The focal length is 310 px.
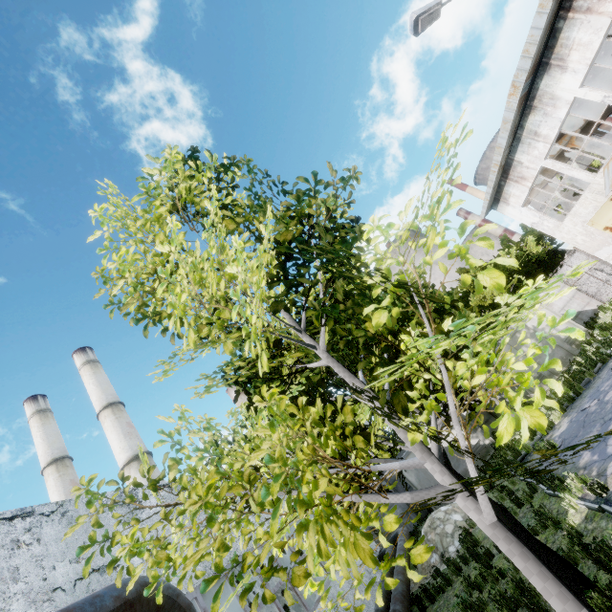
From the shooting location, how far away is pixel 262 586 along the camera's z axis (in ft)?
8.63

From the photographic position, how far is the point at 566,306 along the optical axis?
2300 cm

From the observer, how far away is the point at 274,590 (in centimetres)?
906

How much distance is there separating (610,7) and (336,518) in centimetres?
1898

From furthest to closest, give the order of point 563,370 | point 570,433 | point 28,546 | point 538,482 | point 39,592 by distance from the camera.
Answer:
point 563,370, point 570,433, point 538,482, point 28,546, point 39,592

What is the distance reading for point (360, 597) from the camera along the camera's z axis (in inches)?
102

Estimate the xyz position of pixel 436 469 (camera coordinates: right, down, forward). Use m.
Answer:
(1.37, 1.72, 3.22)

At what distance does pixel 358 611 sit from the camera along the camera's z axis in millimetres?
2490

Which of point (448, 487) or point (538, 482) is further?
point (538, 482)

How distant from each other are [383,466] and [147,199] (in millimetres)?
4547

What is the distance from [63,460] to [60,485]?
7.92 feet

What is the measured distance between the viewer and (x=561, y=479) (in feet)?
30.1

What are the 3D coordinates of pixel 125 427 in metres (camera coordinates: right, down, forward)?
(-16.41, 11.10, 27.86)

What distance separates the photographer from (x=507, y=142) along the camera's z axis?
691 inches

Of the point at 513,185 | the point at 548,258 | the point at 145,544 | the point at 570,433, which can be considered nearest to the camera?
the point at 145,544

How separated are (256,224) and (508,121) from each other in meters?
18.2

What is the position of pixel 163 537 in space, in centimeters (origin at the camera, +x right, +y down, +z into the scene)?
(-124, 202, 266)

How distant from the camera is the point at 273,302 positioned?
12.9ft

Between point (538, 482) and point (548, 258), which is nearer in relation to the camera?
point (538, 482)

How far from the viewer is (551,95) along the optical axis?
14711mm

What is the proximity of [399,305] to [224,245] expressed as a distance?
2.93 metres

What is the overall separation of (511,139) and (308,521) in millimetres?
22375

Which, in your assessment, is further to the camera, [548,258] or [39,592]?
[548,258]
